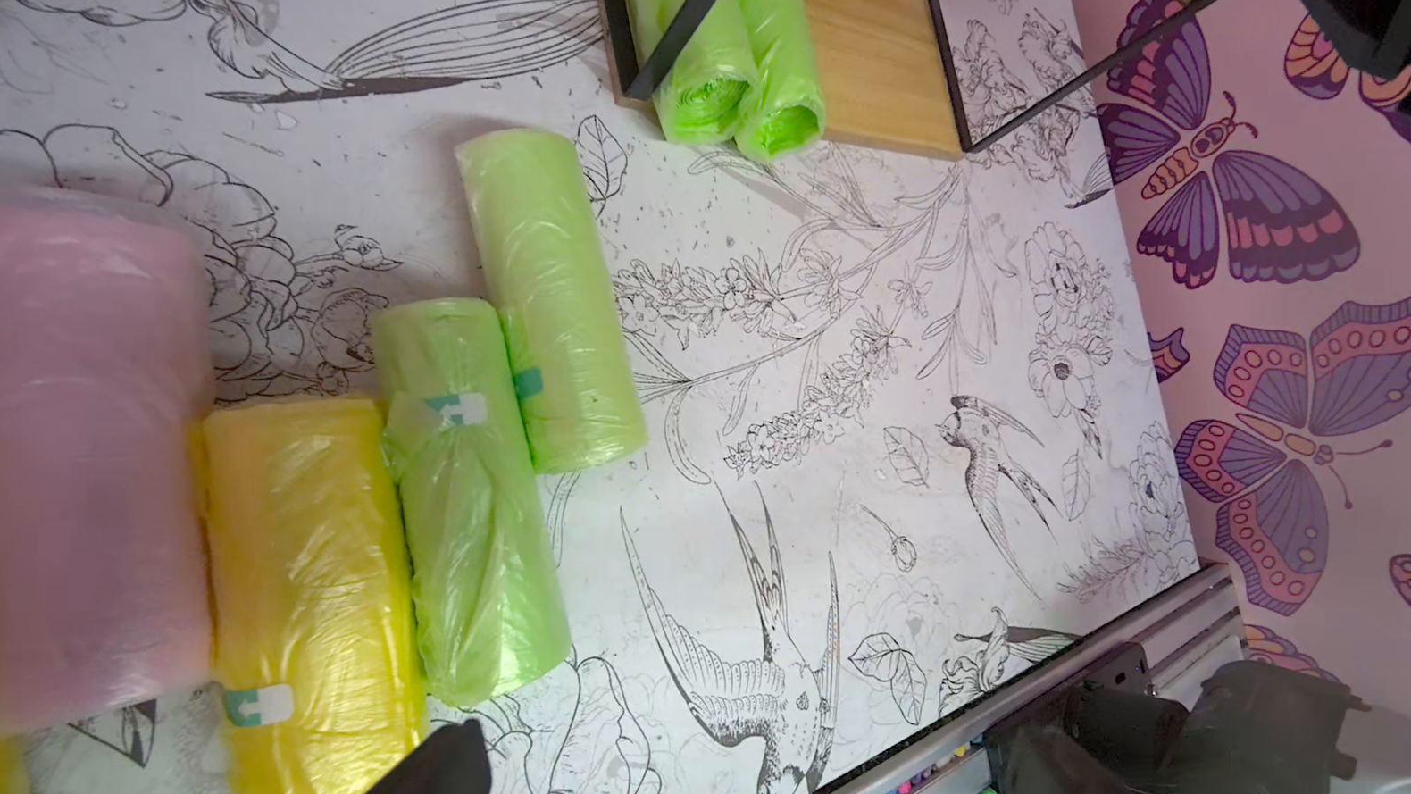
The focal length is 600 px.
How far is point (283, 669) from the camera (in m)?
0.18
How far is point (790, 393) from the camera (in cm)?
35.6
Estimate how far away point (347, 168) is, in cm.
25.1
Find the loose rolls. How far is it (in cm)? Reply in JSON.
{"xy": [471, 501], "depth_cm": 21.0}
